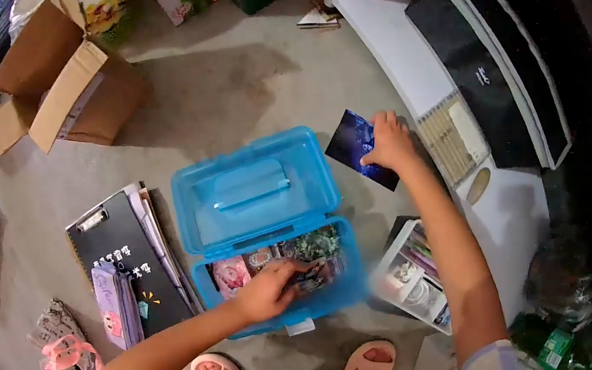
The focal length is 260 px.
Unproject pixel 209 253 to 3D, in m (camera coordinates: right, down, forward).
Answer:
(-0.132, 0.106, 0.382)

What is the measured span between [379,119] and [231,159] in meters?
0.269

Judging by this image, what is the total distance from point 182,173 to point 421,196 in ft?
1.249

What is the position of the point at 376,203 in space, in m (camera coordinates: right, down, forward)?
(0.156, 0.035, 0.493)

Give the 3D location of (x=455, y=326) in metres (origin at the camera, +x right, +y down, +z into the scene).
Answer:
(0.198, 0.173, 0.246)

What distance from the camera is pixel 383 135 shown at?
424 mm

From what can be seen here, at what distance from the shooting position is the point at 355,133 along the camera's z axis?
47.7 cm

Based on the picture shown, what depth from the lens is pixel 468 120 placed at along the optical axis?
0.402 m

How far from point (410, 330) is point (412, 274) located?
22.5 centimetres

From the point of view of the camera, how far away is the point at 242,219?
0.434 meters

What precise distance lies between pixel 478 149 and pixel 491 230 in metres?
0.159

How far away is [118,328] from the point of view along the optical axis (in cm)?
39.3

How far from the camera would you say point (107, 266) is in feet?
1.292

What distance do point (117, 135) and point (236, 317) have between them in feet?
1.394

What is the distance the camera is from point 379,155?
0.422 metres

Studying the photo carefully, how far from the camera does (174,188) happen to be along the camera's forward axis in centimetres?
41.0

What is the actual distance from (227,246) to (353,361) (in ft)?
1.270

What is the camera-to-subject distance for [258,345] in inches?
19.30
